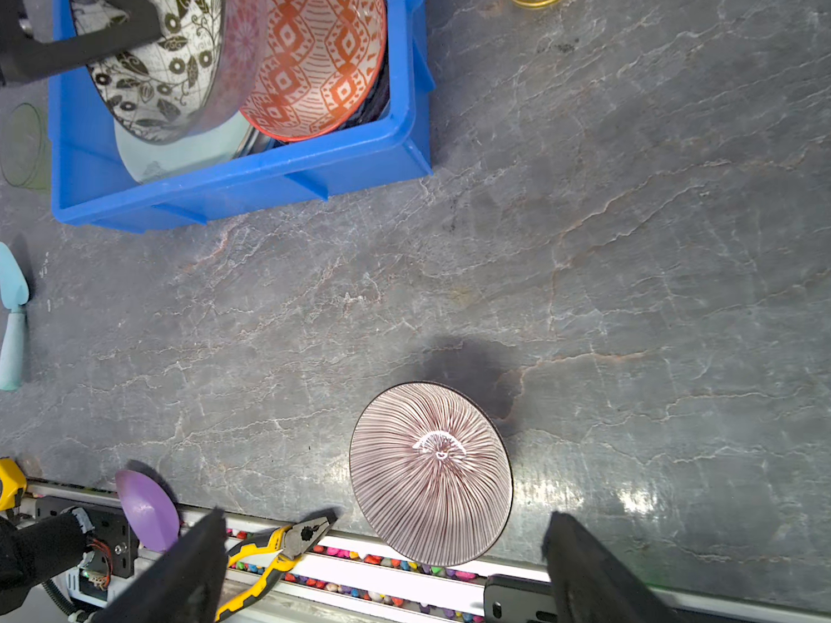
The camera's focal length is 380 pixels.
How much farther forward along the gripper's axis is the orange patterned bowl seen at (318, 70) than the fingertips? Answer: Still 0.288m.
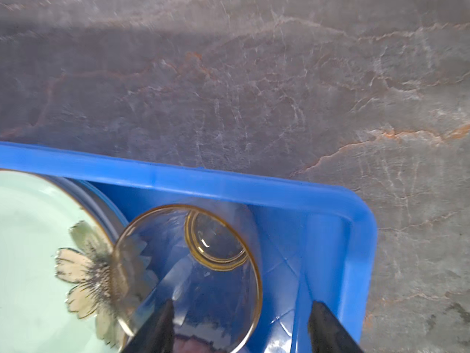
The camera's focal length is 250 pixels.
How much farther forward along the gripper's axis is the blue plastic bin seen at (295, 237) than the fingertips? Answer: Still 0.103m.
